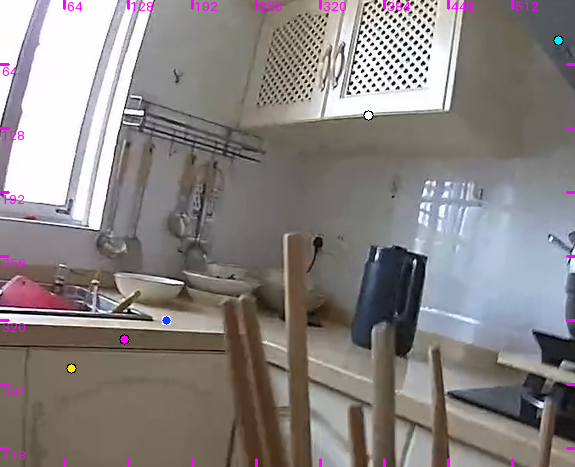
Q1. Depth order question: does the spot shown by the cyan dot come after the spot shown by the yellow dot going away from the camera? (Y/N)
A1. Y

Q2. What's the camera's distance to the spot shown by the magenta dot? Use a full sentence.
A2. The camera sees the spot shown by the magenta dot at a depth of 33.2 in.

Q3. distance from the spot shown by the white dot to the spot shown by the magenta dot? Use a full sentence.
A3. Measured point to point, the spot shown by the white dot and the spot shown by the magenta dot are 31.0 in apart.

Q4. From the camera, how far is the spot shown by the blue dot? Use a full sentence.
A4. Relative to the camera, the spot shown by the blue dot sits at a depth of 39.6 in.

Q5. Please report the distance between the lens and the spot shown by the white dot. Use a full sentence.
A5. The spot shown by the white dot sits 49.7 in from the camera.

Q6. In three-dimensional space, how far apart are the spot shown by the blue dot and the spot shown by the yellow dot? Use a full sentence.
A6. Between the spot shown by the blue dot and the spot shown by the yellow dot, the distance is 10.1 in.

